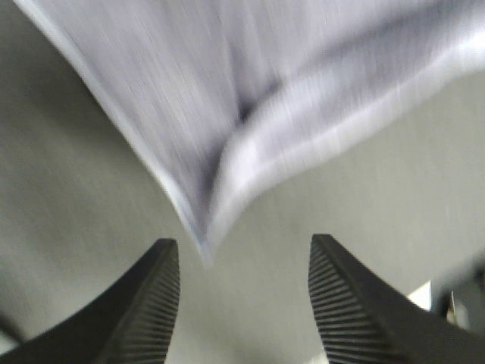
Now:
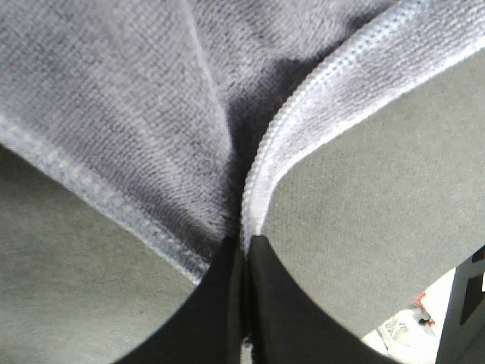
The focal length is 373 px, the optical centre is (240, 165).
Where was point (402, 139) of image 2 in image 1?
[367, 170]
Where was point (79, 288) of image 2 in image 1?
[99, 241]
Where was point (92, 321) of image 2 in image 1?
[98, 276]
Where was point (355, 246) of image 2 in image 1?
hidden
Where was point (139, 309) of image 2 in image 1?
hidden
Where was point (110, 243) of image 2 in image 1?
[135, 206]
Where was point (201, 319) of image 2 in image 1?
on the gripper
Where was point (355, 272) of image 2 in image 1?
hidden
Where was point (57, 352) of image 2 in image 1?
[61, 301]
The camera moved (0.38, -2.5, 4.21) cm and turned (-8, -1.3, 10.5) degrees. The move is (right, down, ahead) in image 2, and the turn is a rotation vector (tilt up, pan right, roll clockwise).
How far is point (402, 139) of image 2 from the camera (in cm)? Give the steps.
In image 1: (367, 170)
Lens distortion: small
With the camera's turn undone = (367, 170) rotated by (8, 1.3, -10.5) degrees = (372, 93)
Disparity in y = 93 - 139 = -46 px
Pixels from centre = 93 - 165 = -72 px
Depth = (focal length * move down - pixels from centre * move ahead) / disparity = (373 * (-2.5) - (-72) * 4.21) / (-46) = (-932.5 - (-303.12)) / (-46) = -629.38 / (-46) = 13.7 cm
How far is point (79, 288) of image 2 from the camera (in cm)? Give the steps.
In image 1: (99, 241)
Lens distortion: small
With the camera's turn undone = (99, 241) rotated by (8, 1.3, -10.5) degrees = (123, 211)
Disparity in y = 211 - 288 = -77 px
Pixels from centre = 211 - 165 = 46 px
Depth = (focal length * move down - pixels from centre * move ahead) / disparity = (373 * (-2.5) - 46 * 4.21) / (-77) = (-932.5 - 193.66) / (-77) = -1126.16 / (-77) = 14.6 cm
